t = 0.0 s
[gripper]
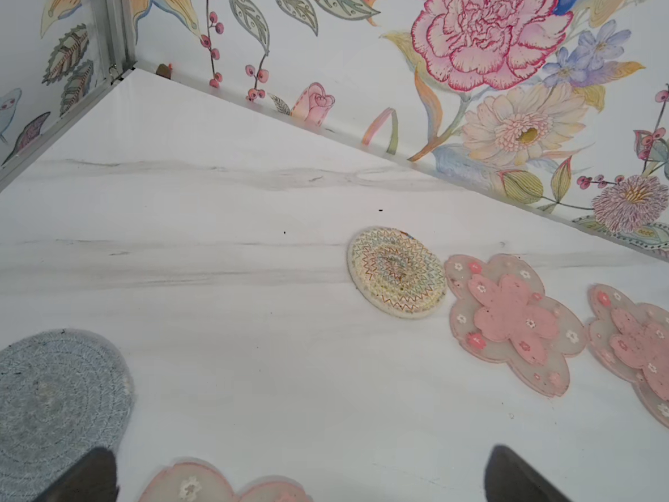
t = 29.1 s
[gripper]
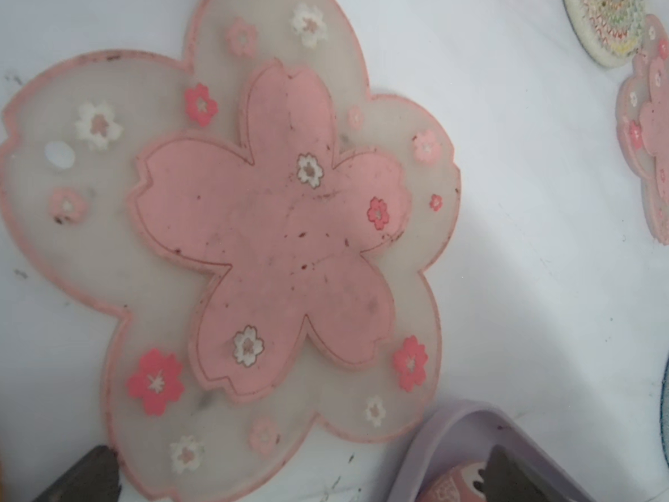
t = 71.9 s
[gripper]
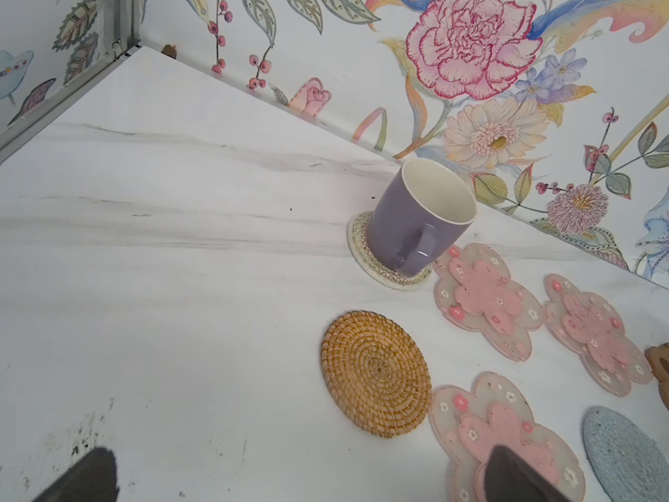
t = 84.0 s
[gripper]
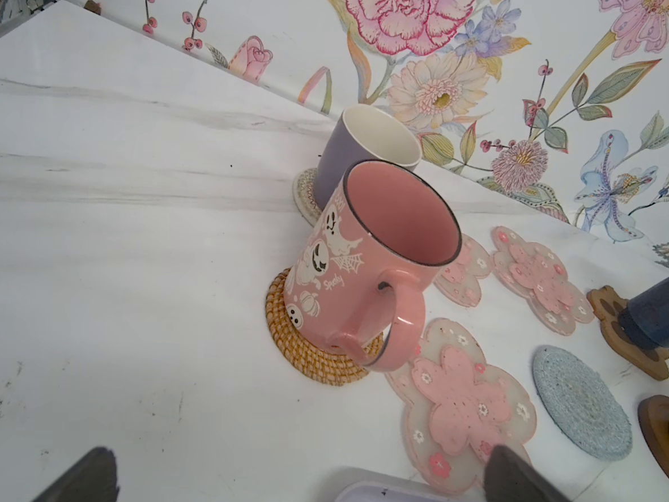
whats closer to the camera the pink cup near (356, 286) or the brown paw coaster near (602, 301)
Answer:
The pink cup.
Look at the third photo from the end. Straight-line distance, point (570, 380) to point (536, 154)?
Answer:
119 mm.
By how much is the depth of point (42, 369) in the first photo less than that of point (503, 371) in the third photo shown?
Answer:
162 mm.
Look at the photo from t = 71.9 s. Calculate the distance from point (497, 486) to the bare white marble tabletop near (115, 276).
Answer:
299 mm.
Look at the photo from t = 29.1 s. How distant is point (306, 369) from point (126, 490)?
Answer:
59 mm.
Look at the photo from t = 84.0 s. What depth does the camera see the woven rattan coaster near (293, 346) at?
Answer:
293 mm.
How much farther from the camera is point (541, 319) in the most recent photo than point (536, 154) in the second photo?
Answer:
255 mm.
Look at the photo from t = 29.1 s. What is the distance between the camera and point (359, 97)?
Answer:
144 mm.
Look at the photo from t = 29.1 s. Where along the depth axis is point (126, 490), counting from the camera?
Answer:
95 mm.
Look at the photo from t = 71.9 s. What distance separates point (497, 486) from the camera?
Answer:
94 mm.
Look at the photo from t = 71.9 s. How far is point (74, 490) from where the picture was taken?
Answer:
73 mm.
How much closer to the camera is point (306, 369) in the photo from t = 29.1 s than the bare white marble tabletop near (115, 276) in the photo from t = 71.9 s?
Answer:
169 mm.
